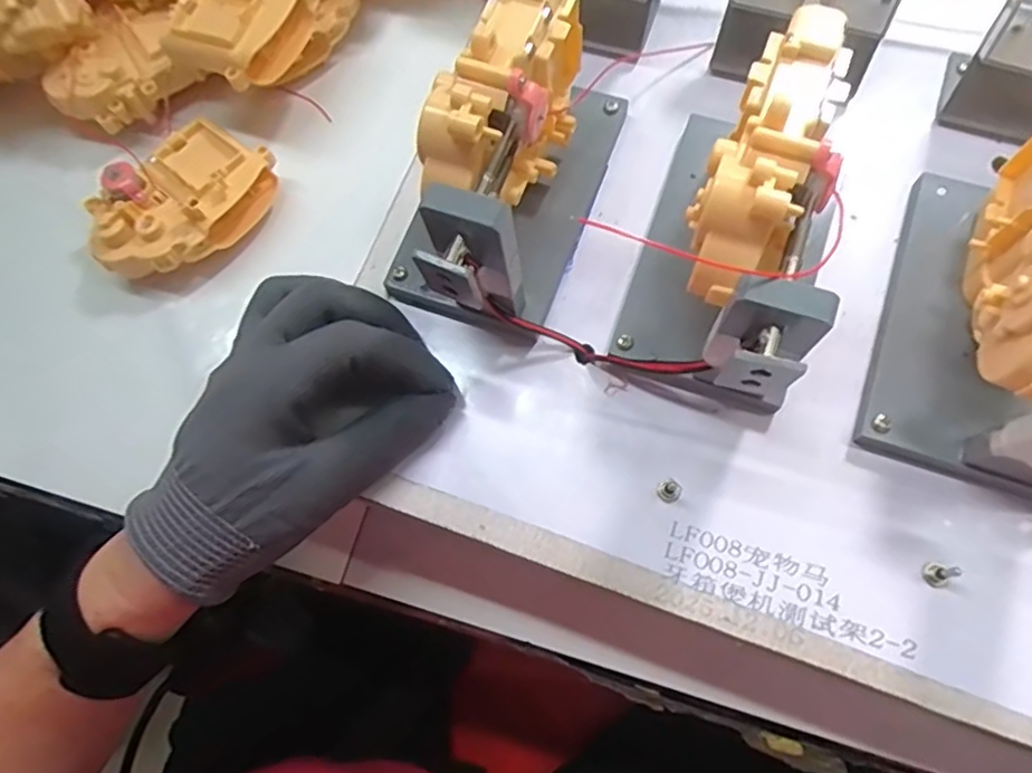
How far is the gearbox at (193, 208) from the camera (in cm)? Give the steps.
Endpoints: (89, 252), (274, 158)
True size ≈ 11.6 cm
Apparent size = √((274 - 89)² + (252 - 158)²) = 208 px
Focal length ≈ 660 px
Depth = focal length × true size / apparent size = 660 × 11.6 / 208 = 36.8 cm
